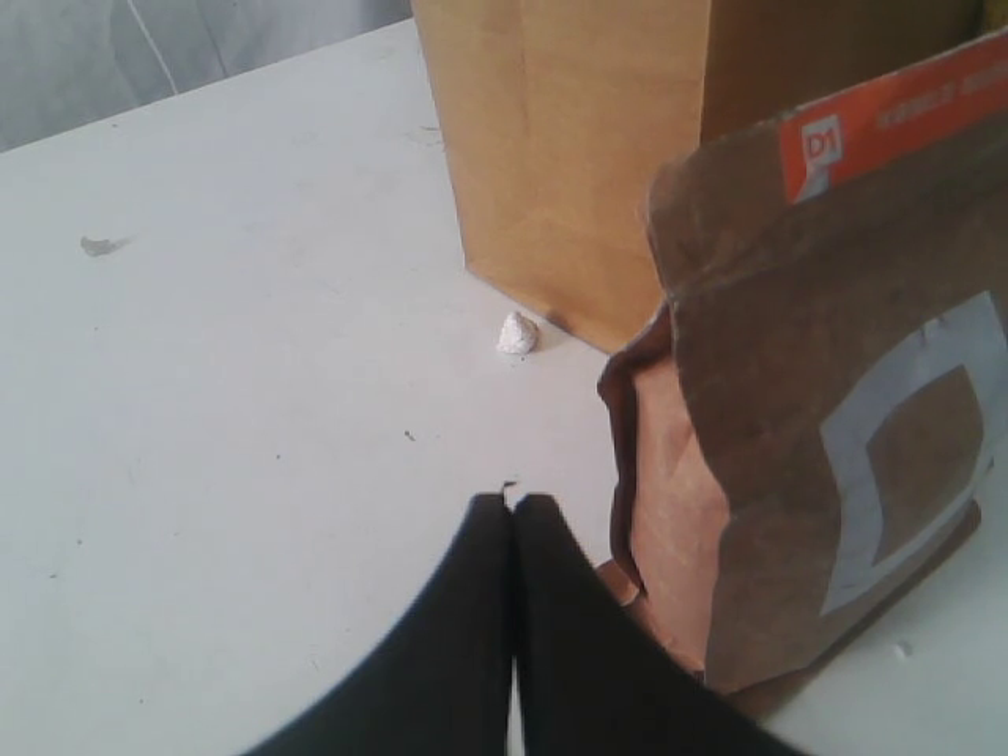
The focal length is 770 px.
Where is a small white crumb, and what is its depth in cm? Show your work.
Position in the image: (517, 334)
Opposite edges: (515, 355), (523, 315)
Size in the image = sqrt((523 - 515)**2 + (355 - 315)**2) = 41 px
Actual size ~ 1.9 cm
Distance = focal length * actual size / size in the image = 770 * 1.9 / 41 = 35.7 cm
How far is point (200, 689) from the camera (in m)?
0.258
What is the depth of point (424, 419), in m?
0.334
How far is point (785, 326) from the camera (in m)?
0.152
